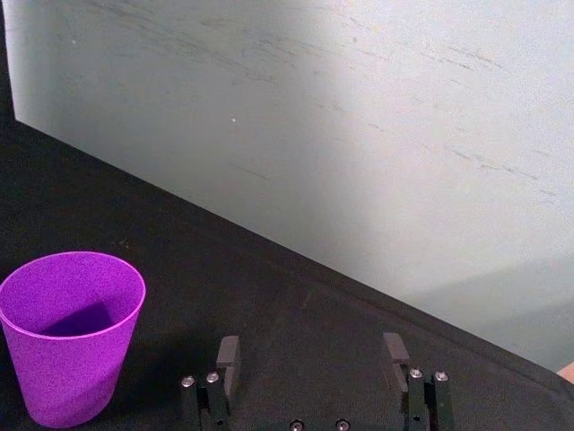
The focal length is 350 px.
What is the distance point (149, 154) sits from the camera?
0.811 m

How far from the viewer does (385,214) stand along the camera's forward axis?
69.0cm

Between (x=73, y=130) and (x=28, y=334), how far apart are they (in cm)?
86.0

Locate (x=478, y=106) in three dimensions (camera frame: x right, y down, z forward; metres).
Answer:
(0.313, -0.179, 0.571)

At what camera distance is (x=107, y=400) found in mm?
208

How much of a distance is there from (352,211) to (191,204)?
0.363m

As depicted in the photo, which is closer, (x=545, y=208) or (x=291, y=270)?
(x=291, y=270)

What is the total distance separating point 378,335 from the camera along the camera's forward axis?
343 mm

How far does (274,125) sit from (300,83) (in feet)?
0.303

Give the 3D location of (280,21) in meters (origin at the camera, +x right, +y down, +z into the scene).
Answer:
(-0.010, -0.342, 0.620)

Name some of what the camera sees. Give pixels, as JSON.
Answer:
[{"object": "cup", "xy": [71, 332]}]

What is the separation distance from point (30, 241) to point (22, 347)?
0.199m

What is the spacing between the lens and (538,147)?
0.565 metres

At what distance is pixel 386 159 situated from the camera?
0.649m

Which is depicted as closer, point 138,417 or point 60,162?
point 138,417

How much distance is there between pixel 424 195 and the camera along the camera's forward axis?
0.652 meters

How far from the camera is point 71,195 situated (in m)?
0.389

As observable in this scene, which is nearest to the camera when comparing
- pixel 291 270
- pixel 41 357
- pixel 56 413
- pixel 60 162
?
pixel 41 357
